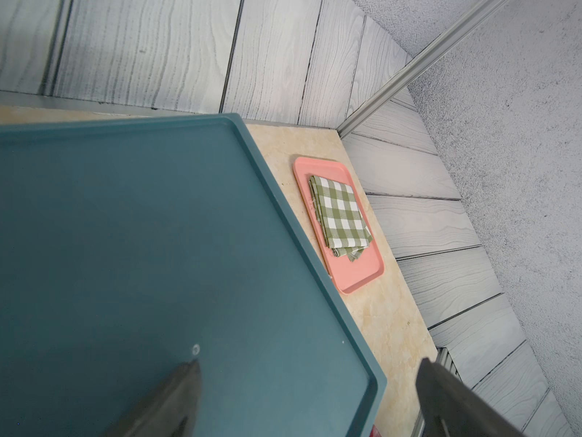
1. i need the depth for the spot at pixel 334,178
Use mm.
About 628 mm
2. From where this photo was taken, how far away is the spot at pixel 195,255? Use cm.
About 11.8 cm
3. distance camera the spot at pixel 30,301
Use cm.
About 8.0 cm
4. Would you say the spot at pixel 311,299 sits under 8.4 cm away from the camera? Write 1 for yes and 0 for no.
0
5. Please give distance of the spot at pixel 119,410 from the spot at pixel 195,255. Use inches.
About 2.3 in
